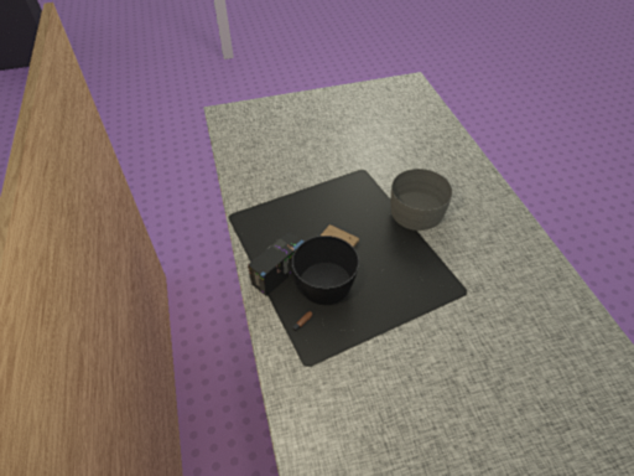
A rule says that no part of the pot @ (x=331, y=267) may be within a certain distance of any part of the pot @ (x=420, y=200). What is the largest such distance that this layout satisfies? 6.6 inches
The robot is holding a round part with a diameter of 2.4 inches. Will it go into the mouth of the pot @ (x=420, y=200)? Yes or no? yes
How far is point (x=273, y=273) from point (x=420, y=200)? 16.5 inches
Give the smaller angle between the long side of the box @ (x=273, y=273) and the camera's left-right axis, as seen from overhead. 48 deg
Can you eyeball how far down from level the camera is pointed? 49 deg
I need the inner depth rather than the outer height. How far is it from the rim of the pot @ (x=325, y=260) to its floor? 2.9 inches
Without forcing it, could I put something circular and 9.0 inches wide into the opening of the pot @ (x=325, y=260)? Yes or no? no
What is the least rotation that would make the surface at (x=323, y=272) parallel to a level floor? 0 deg
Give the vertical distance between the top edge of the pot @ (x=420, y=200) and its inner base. 2.7 inches
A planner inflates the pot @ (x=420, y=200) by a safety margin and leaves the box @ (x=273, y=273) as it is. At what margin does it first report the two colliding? 9.1 inches
